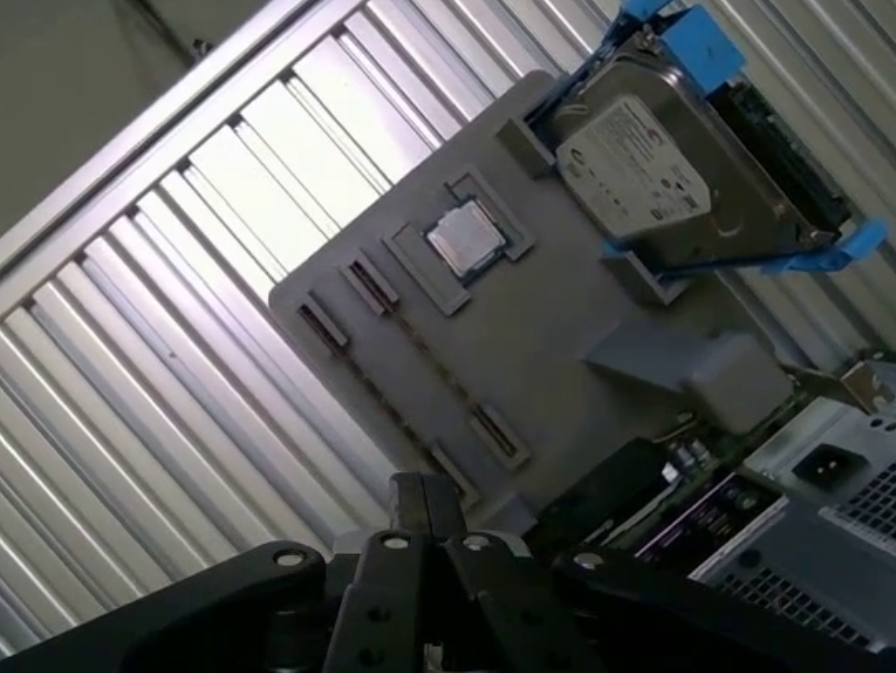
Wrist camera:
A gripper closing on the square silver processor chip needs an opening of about 0.033 metres.
